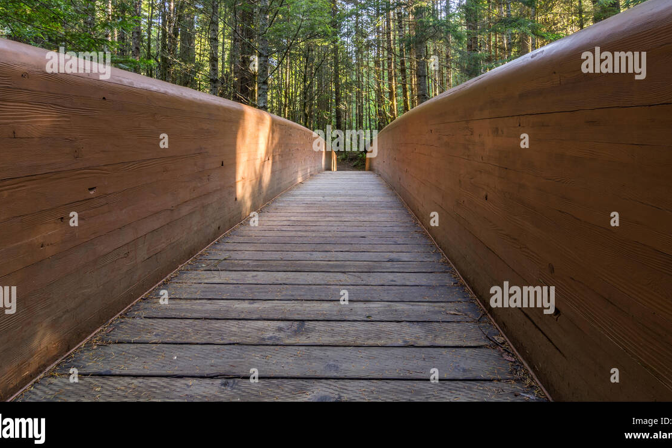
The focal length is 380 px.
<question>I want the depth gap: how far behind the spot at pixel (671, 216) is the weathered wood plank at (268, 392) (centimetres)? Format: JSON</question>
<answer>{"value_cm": 34.8}</answer>
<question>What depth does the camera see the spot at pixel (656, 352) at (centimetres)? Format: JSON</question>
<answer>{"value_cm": 77.8}</answer>
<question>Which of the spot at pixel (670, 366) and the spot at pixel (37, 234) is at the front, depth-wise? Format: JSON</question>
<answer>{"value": "spot at pixel (670, 366)"}</answer>
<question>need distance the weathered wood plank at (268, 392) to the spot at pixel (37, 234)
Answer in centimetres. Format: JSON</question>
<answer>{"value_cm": 81.0}</answer>
